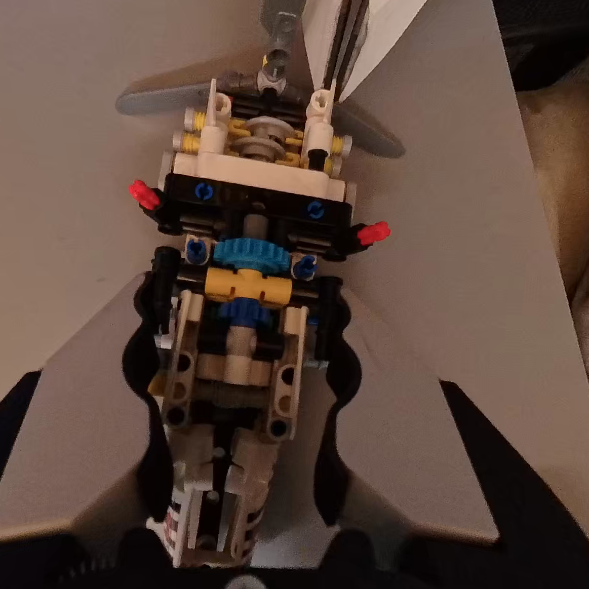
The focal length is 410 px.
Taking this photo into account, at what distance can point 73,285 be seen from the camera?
159 millimetres

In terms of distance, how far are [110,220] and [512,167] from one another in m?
0.176

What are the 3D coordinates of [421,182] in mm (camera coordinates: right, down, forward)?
(54, -47, 189)

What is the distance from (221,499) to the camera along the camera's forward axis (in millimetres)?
117

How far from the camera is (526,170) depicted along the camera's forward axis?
19.8cm

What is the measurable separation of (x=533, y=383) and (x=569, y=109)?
8.74 inches

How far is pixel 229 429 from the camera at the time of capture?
121mm

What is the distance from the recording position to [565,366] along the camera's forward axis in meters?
0.193

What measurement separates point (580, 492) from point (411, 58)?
20.5cm

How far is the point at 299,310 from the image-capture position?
0.118 m

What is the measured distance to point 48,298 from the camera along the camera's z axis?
0.157m

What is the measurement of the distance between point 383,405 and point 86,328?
7.6 cm

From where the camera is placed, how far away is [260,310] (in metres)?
0.112

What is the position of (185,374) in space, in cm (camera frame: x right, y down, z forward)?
(-3.1, 2.3, 10.9)

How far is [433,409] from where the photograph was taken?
0.085 m

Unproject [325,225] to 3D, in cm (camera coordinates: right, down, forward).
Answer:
(0.8, -1.9, 12.0)
